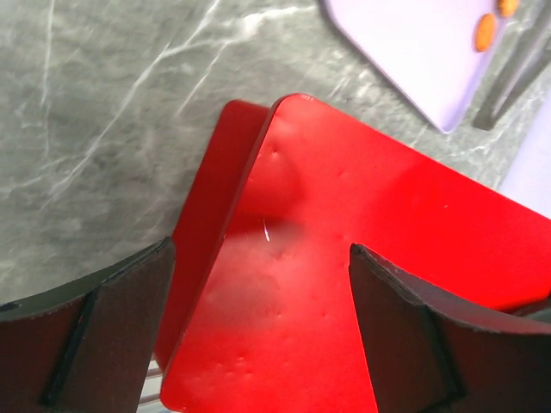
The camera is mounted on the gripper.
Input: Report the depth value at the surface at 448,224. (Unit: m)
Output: About 0.202 m
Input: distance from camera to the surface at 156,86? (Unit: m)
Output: About 0.204 m
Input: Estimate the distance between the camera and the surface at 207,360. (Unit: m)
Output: About 0.188 m
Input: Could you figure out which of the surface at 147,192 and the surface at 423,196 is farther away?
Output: The surface at 147,192
